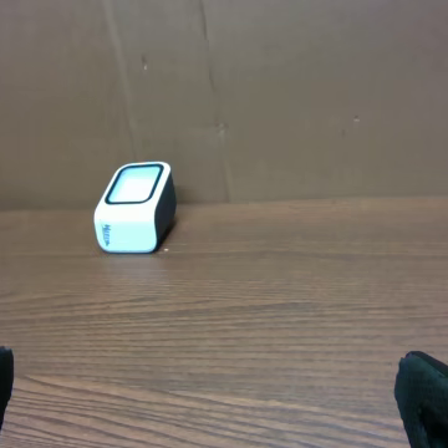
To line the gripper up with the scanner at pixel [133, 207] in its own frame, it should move 9.7 cm left and 13.0 cm down.
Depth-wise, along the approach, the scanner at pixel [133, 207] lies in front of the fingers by 41.7 cm.
